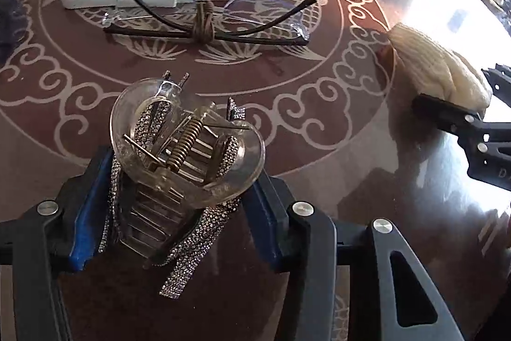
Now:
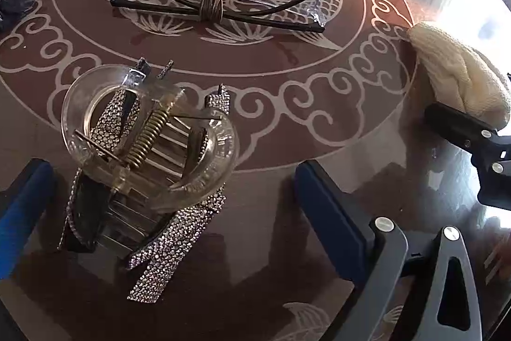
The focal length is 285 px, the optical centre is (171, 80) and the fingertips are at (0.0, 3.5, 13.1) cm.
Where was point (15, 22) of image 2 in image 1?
[8, 53]
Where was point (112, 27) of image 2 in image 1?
[107, 54]
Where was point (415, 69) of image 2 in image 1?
[393, 70]
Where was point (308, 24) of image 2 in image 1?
[293, 39]
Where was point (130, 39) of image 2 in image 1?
[121, 64]
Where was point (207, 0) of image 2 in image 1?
[198, 23]
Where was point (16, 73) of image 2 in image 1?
[17, 106]
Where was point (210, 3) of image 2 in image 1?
[202, 26]
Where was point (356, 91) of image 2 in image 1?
[342, 97]
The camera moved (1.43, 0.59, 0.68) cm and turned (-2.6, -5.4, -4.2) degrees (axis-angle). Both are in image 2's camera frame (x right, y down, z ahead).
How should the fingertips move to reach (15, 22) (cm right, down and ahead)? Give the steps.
Same point in image 1: (8, 53)
Lens distortion: large, but it has little effect on this depth
With the camera's turn undone = (8, 53) rotated by (2.6, 5.4, 4.2) degrees = (44, 31)
Shift in x = 44 − 15 = 29 px
Pixels from centre = 44 − 171 = -127 px
Depth = (focal length × move right − pixels from centre × move ahead) ÷ shift = (285 × 1.43 − (-127) × 0.68) ÷ 29 = (407.55 − (-86.36)) ÷ 29 = 493.91 ÷ 29 = 17.0 cm
Right of the camera ≈ -10.6 cm
Down from the camera ≈ -3.9 cm
From the fingertips = (right, down, depth) − fingertips = (-10.6, -3.9, 17.0) − (0.0, 3.5, 13.1) = (-10.6, -7.4, 3.9) cm
If I closed now, would that point be between the fingertips? no
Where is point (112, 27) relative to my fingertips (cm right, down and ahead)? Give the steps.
Same point in image 1: (107, 54)
Lens distortion: small
With the camera's turn undone = (107, 54) rotated by (2.6, 5.4, 4.2) degrees = (137, 38)
Shift in x = 137 − 112 = 25 px
Pixels from centre = 137 − 171 = -34 px
Depth = (focal length × move right − pixels from centre × move ahead) ÷ shift = (285 × 1.43 − (-34) × 0.68) ÷ 25 = (407.55 − (-23.12)) ÷ 25 = 430.67 ÷ 25 = 17.2 cm
Right of the camera = (x − centre x) × depth ÷ focal length = (112 − 171) × 17.2 ÷ 285 = -3.6 cm
Down from the camera = (y − centre y) × depth ÷ focal length = (27 − 80) × 17.2 ÷ 285 = -3.2 cm
From the fingertips = (right, down, depth) − fingertips = (-3.6, -3.2, 17.2) − (0.0, 3.5, 13.1) = (-3.6, -6.7, 4.1) cm
If I closed now, would that point be between the fingertips? no
